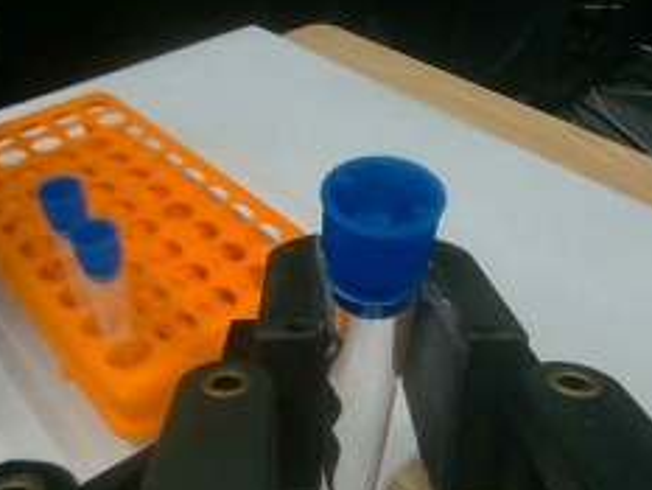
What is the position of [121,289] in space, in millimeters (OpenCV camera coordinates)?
(-73, 16, 214)

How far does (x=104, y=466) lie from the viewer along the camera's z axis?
0.847ft

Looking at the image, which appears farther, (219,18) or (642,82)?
(642,82)

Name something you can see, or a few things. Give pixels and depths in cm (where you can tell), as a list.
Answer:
- blue cap [384,219]: 7.4 cm
- clear test tube [356,438]

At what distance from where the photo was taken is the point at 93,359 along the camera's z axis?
24.2cm

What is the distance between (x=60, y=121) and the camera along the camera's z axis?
0.401 metres

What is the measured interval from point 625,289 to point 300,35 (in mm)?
452

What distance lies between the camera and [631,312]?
335 millimetres

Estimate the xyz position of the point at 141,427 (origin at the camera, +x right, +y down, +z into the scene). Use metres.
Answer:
(-0.077, 0.076, 0.249)

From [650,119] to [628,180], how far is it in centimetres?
149.1

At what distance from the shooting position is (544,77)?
62.18 inches

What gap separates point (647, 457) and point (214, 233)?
0.890 feet

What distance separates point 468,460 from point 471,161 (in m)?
0.387

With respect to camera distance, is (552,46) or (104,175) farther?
(552,46)

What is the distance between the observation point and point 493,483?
80mm

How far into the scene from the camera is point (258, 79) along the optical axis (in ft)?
1.774

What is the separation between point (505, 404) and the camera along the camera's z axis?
0.075m

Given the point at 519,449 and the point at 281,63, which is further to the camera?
the point at 281,63
